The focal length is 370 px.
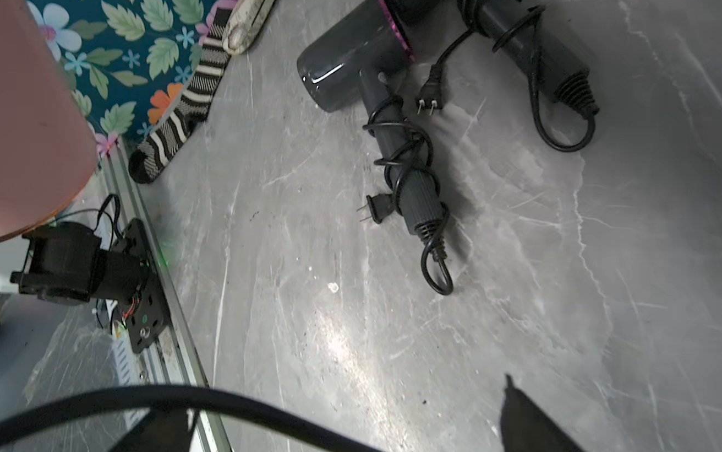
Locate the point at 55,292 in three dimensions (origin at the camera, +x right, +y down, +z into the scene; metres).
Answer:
(-0.373, 0.075, 0.429)

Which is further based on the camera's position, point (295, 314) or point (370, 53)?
point (295, 314)

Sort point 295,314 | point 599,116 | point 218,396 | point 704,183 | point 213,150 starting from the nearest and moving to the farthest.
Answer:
point 218,396, point 704,183, point 599,116, point 295,314, point 213,150

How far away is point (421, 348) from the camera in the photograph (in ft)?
1.076

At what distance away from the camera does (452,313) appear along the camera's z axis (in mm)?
323

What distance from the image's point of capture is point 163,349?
0.481m

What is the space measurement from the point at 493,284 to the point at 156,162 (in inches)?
21.86

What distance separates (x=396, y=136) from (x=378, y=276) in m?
0.125

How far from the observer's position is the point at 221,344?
438 mm

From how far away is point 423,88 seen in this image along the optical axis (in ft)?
1.219

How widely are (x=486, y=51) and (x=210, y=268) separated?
0.402 m

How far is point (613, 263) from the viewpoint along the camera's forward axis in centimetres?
28.0

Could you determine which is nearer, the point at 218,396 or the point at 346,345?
the point at 218,396

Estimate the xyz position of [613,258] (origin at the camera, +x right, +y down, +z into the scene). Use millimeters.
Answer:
(178, 20, 281)

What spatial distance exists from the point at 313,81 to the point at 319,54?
0.087 ft

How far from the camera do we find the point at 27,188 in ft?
0.422

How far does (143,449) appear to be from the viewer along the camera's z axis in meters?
0.083

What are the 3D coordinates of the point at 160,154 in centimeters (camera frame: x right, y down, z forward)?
(-33.8, -11.4, 59.4)

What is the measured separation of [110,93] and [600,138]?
748 mm

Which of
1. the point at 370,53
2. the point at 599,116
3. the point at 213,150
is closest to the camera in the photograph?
the point at 599,116

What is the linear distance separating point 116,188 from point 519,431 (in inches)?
29.84

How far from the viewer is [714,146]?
26.9 cm

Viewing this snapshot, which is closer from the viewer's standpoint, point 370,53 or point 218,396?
point 218,396
